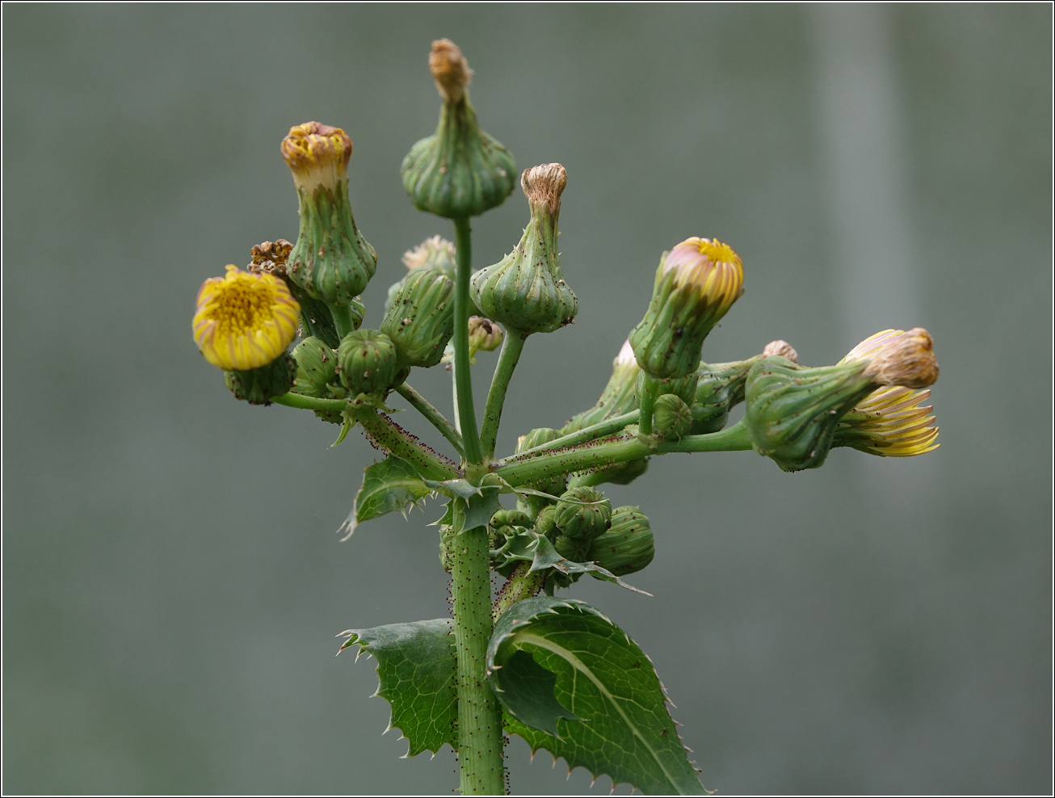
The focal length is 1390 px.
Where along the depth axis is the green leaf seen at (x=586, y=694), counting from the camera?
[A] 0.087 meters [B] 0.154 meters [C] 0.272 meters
[B]
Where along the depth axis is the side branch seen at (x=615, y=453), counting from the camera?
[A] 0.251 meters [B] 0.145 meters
[B]
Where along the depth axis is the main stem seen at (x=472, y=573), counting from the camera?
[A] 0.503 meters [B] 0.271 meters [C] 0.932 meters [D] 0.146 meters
[D]
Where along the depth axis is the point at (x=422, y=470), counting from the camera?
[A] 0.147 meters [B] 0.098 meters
[A]
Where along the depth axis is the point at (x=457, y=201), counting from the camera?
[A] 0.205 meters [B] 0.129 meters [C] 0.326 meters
[B]
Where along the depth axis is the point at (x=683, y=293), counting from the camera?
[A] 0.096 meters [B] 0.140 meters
[B]
